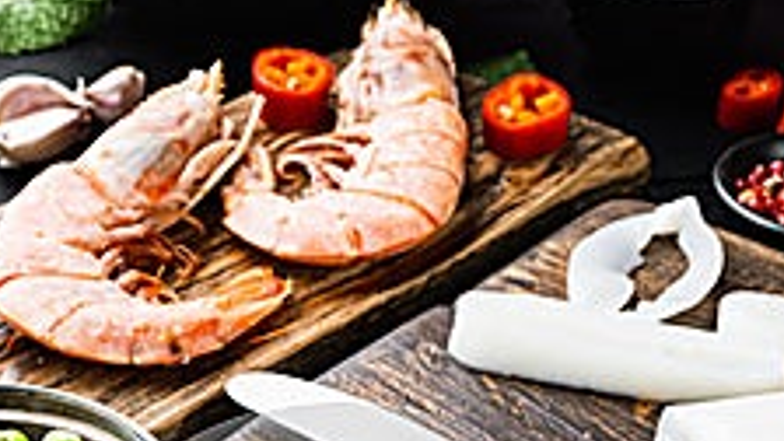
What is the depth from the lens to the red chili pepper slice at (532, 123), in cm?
103.3
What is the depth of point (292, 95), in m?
1.044
